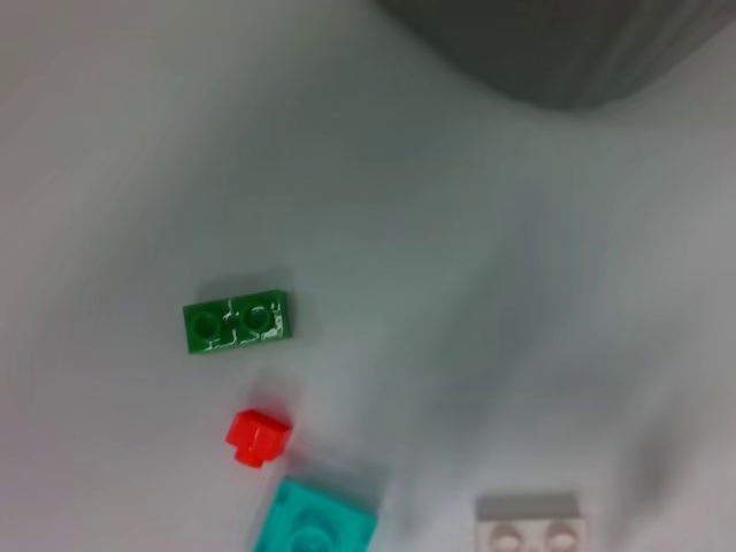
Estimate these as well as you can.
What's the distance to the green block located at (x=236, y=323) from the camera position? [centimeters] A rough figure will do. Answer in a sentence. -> The range from the camera to the green block located at (x=236, y=323) is 22 cm.
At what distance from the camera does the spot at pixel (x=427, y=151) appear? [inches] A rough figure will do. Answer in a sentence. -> The camera sees the spot at pixel (x=427, y=151) at a depth of 9 in.
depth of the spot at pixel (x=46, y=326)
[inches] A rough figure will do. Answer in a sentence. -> The distance from the camera to the spot at pixel (x=46, y=326) is 9 in.
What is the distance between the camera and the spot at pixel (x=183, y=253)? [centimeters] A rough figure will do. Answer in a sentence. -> The camera sees the spot at pixel (x=183, y=253) at a depth of 23 cm.
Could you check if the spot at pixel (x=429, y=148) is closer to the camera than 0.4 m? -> yes
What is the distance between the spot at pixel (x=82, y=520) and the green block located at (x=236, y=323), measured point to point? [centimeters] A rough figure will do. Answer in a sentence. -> The distance of the spot at pixel (x=82, y=520) from the green block located at (x=236, y=323) is about 8 cm.
